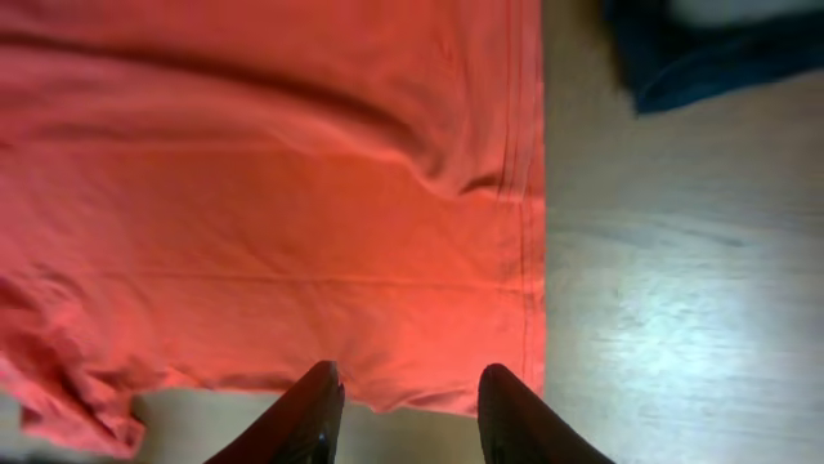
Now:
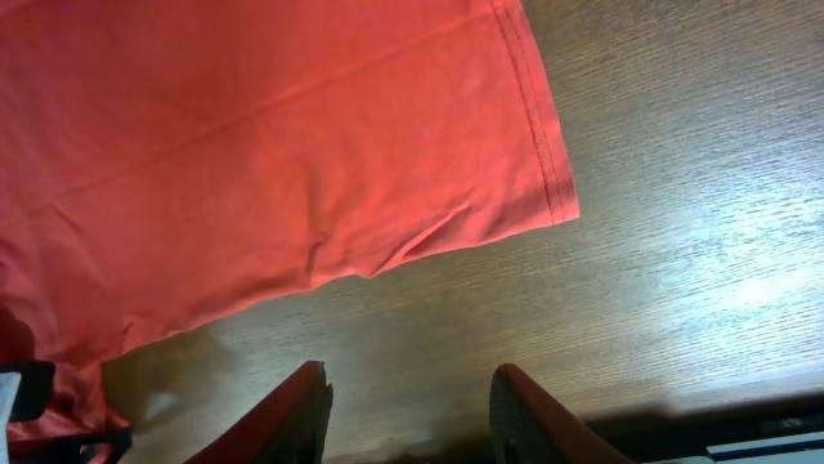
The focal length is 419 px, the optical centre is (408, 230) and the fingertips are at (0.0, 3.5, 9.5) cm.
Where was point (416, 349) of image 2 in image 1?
[400, 461]
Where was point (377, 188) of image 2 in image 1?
[399, 358]
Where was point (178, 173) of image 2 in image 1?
[244, 293]
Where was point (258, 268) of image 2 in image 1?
[289, 373]
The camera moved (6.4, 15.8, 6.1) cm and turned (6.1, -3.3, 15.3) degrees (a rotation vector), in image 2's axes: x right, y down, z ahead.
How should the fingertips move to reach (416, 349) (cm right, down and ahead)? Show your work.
Match in image 1: (400, 461)
Lens distortion: small
Without the rotation = (400, 461) rotated by (-6.1, 3.3, -15.3) degrees = (496, 514)
Shift in y = 514 - 349 = 165 px
Pixels from centre = 514 - 230 = 284 px
Depth = (focal length · move down - pixels from centre · move ahead) / shift = (419 · 15.8 - 284 · 6.1) / 165 = (6620.2 - 1732.4) / 165 = 4887.8 / 165 = 29.6 cm
Right of the camera = (x - centre x) · depth / focal length = (416 - 408) · 29.6 / 419 = 0.6 cm
Down from the camera = (y - centre y) · depth / focal length = (349 - 230) · 29.6 / 419 = 8.4 cm
From the fingertips = (right, down, depth) - fingertips = (0.6, 8.4, 29.6) - (0.0, 3.5, 9.5) = (0.6, 4.9, 20.1) cm
Between the fingers? no
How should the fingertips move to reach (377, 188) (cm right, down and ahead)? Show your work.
Match in image 1: (399, 358)
Lens distortion: small
Without the rotation = (399, 358) rotated by (-6.1, 3.3, -15.3) degrees = (465, 403)
Shift in y = 403 - 188 = 215 px
Pixels from centre = 403 - 230 = 173 px
Depth = (focal length · move down - pixels from centre · move ahead) / shift = (419 · 15.8 - 173 · 6.1) / 215 = (6620.2 - 1055.3) / 215 = 5564.9 / 215 = 25.9 cm
Right of the camera = (x - centre x) · depth / focal length = (377 - 408) · 25.9 / 419 = -1.9 cm
Down from the camera = (y - centre y) · depth / focal length = (188 - 230) · 25.9 / 419 = -2.6 cm
From the fingertips = (right, down, depth) - fingertips = (-1.9, -2.6, 25.9) - (0.0, 3.5, 9.5) = (-1.9, -6.1, 16.4) cm
Between the fingers? no
